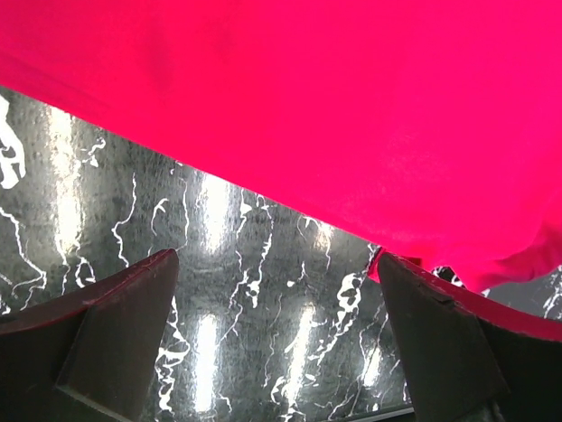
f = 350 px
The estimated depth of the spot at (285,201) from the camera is 26cm.
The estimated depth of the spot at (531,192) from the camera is 33cm.
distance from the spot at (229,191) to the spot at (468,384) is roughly 19cm
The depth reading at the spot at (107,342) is 9cm.
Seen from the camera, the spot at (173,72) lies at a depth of 20cm.
